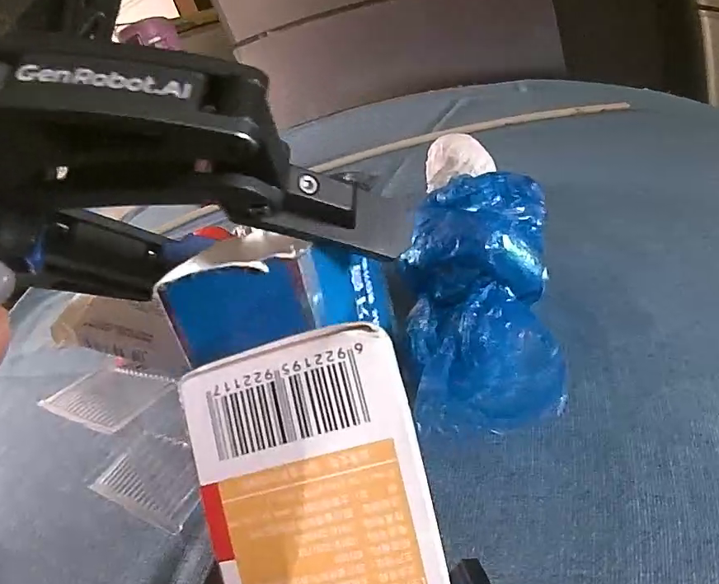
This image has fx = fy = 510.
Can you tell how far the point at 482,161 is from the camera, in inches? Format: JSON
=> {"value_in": 12.2}
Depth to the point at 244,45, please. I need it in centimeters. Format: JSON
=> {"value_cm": 86.2}
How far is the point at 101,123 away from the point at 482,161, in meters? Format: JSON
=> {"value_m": 0.262}
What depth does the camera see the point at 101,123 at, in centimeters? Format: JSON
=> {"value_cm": 8.3}
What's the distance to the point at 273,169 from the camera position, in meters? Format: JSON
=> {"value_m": 0.113}
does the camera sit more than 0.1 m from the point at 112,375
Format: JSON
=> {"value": true}
